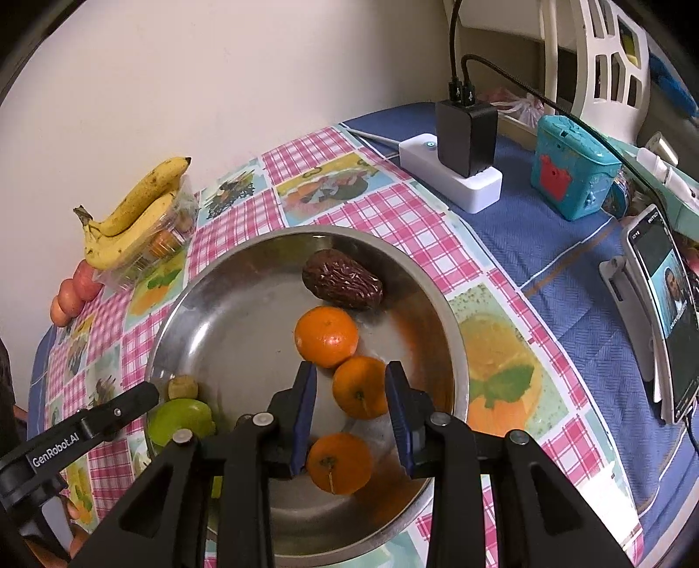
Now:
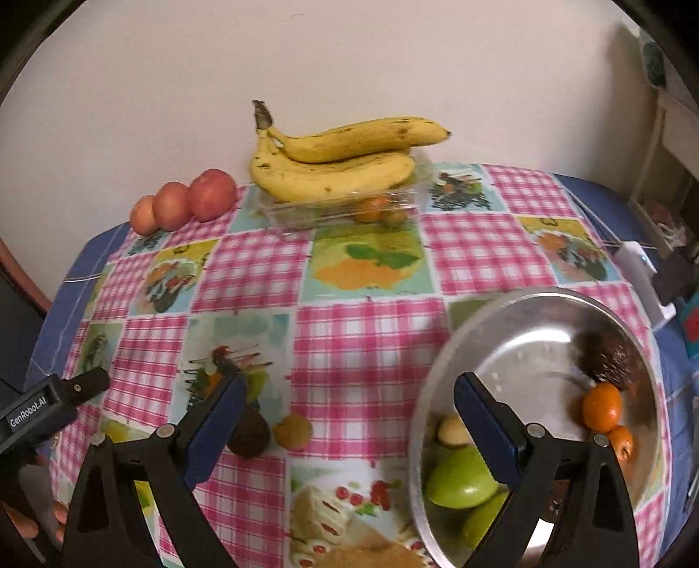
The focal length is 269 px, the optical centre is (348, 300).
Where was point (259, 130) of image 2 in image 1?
[84, 226]
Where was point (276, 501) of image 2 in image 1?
[128, 469]
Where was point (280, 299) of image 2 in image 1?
[116, 335]
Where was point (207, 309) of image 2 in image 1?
[91, 360]
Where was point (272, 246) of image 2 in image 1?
[117, 301]
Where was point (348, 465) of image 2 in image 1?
hidden
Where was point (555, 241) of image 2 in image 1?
[309, 188]
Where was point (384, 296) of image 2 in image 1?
[157, 308]
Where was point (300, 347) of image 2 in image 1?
[124, 362]
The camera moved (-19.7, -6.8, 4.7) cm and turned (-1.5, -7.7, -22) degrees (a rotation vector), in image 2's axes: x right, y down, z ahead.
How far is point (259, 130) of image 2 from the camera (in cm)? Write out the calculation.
Match in image 1: (84, 226)
Lens distortion: too large to triangulate
Estimated depth ≈ 23.9 cm
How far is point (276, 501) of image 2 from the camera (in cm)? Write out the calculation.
Match in image 1: (128, 469)
Lens distortion: too large to triangulate
Estimated depth ≈ 14.8 cm
